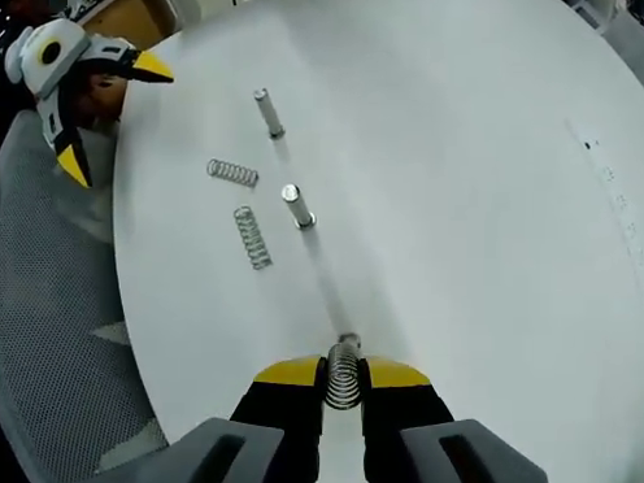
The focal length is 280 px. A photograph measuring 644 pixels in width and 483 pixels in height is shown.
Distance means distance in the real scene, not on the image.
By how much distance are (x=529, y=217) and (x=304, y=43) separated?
0.334 meters

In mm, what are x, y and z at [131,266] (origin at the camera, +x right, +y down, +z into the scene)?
(-200, 27, 237)

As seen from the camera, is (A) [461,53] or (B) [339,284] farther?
(A) [461,53]

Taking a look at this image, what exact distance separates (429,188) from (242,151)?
180 mm

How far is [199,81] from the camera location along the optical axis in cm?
29.5

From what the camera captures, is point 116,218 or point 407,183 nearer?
point 407,183

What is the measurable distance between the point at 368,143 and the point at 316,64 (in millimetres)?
134

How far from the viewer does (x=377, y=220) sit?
0.221 meters

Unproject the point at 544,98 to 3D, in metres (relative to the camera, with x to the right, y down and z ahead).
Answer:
(0.296, -0.194, 0.239)

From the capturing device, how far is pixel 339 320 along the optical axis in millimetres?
205

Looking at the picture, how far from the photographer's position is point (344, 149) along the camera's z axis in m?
0.241

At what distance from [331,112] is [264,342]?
0.222 metres

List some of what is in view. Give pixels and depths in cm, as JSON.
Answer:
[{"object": "held spring", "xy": [342, 379], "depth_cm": 10.6}]

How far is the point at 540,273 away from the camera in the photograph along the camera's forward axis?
19.2cm

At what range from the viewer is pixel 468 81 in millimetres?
252

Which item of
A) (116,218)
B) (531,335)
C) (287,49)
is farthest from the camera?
(287,49)

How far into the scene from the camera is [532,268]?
19.5 cm

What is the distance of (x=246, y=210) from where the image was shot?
9.25 inches
